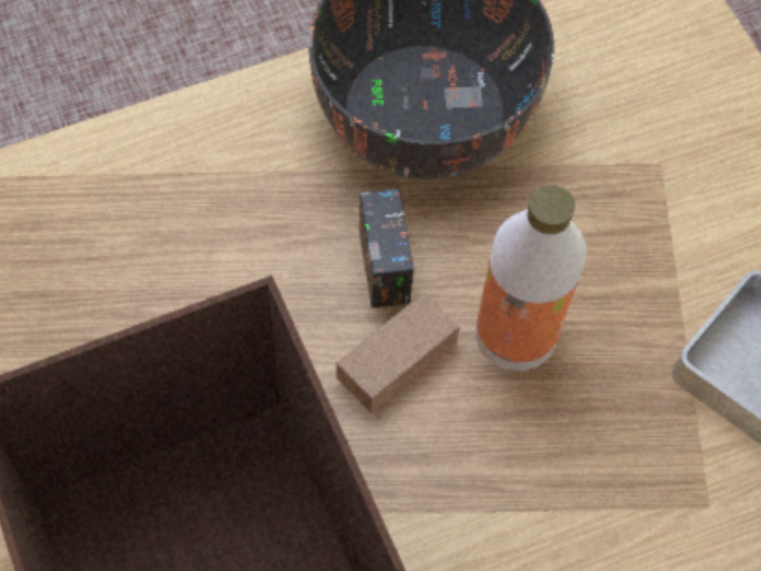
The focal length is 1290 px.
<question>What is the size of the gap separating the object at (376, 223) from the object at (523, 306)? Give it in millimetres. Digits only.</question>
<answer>55</answer>
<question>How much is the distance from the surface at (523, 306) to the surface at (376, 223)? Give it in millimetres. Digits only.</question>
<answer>149</answer>
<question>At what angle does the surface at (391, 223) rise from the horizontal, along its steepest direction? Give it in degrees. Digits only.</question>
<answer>0</answer>
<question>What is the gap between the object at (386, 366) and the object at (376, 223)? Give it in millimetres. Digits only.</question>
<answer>10</answer>
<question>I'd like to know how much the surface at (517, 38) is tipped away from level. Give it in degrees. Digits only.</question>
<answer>73</answer>
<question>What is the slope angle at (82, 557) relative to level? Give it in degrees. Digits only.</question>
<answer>0</answer>
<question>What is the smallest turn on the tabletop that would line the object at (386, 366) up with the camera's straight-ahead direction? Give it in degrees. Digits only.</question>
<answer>45</answer>
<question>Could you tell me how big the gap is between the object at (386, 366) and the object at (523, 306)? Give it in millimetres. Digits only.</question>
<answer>15</answer>
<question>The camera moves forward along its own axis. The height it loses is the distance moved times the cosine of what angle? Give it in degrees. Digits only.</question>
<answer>29</answer>
